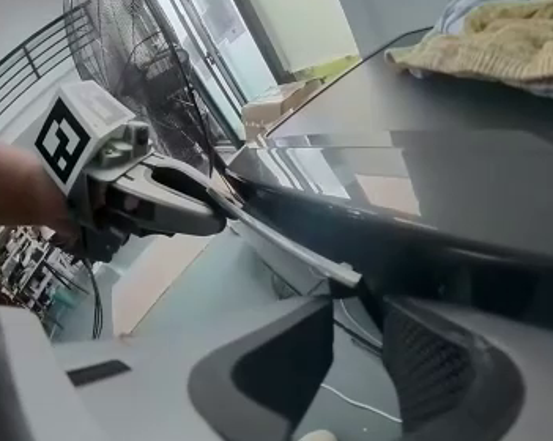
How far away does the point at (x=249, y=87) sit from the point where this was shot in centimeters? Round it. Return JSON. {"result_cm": 202}
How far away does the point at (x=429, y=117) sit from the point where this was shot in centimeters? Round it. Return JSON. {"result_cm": 11}
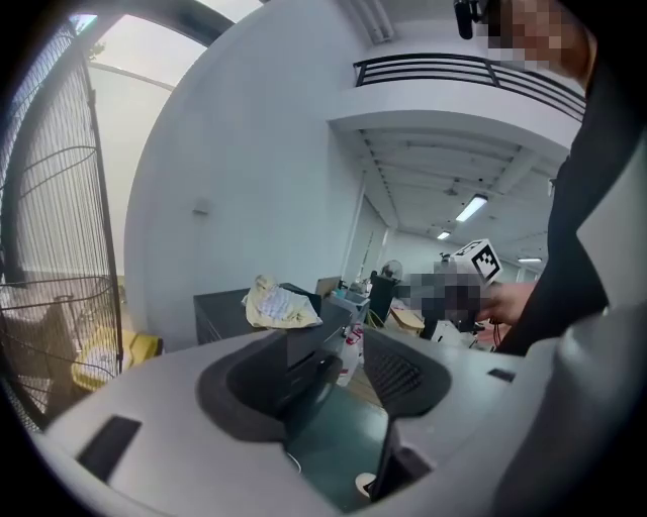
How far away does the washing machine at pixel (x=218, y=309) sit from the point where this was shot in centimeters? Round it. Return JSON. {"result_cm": 50}
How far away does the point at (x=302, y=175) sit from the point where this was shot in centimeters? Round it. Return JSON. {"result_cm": 119}
